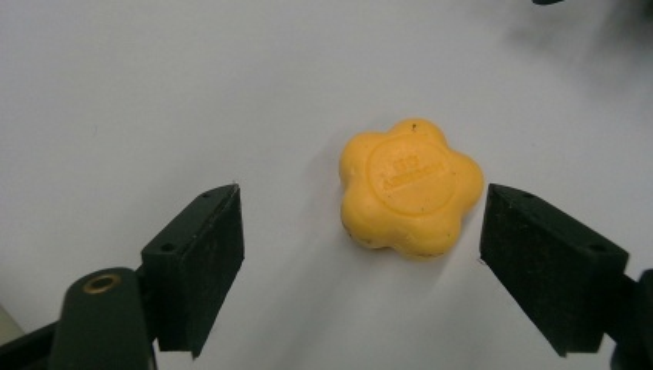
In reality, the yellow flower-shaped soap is fifty-six millimetres wide.
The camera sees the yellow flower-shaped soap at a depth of one hundred thirty-nine millimetres.
